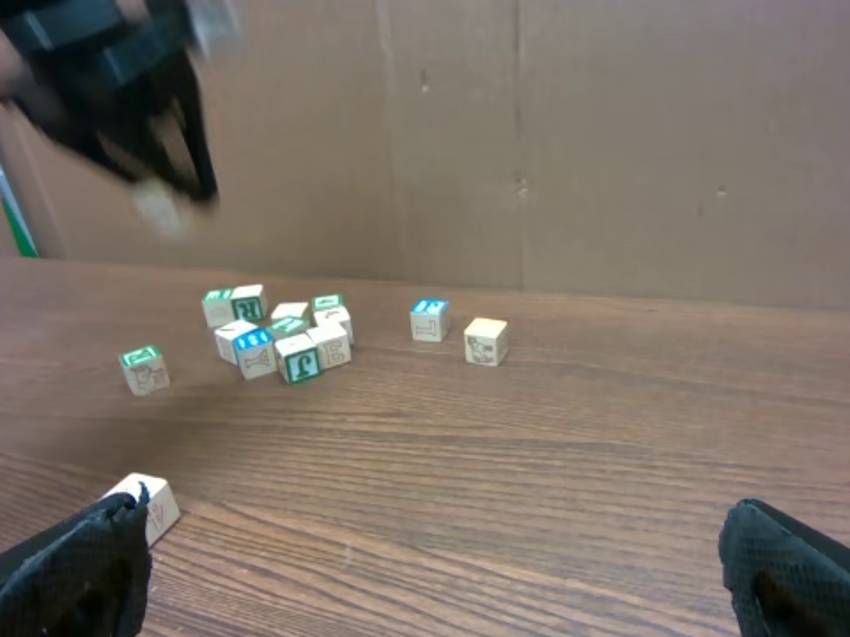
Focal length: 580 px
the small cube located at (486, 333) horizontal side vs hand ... right
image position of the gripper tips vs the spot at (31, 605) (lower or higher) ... higher
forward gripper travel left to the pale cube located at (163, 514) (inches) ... 8
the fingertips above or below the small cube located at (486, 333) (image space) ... below
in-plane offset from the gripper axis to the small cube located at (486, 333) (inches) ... right 1; down 6
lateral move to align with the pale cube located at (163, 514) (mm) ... left 175
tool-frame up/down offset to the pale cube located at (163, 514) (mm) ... down 183
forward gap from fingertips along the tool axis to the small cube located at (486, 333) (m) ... 0.37
